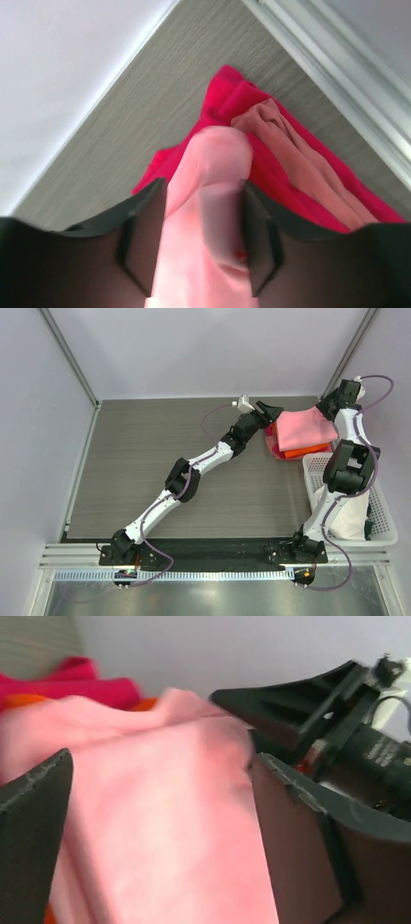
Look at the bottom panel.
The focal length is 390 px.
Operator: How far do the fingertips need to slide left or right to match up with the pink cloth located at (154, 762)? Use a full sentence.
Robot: The side offset from the fingertips to the pink cloth located at (154, 762) works out to 0.8 centimetres left.
